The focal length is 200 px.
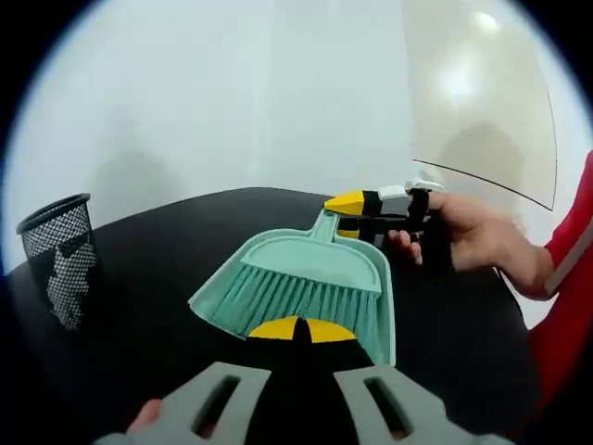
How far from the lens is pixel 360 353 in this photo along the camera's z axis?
0.232 ft

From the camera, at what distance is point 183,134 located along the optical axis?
1.332ft

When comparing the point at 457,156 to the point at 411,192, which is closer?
the point at 411,192

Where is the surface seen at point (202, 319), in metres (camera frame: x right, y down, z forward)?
(-0.071, 0.064, 0.114)

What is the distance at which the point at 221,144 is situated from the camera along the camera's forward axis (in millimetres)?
533

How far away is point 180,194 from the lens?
1.484 feet

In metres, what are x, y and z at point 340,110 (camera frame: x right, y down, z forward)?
(0.111, -0.351, 0.499)

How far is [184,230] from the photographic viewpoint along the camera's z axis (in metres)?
0.266

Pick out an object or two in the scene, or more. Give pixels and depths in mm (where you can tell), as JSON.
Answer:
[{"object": "black mesh pen holder", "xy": [59, 255]}, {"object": "broom", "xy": [301, 295], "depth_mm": 135}, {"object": "dustpan", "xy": [357, 268], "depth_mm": 145}, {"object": "red sleeve", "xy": [570, 250]}]

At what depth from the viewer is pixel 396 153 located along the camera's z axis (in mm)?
468

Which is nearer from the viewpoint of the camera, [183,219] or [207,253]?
[207,253]

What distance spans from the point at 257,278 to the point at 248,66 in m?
0.715

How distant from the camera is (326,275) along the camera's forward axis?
14.2 cm

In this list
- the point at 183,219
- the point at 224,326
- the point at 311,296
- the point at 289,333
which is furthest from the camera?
the point at 183,219

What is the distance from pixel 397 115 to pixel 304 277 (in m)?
0.522

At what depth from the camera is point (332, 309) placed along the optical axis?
0.125 meters

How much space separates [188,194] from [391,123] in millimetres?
600

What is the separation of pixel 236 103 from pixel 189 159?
9.94 inches
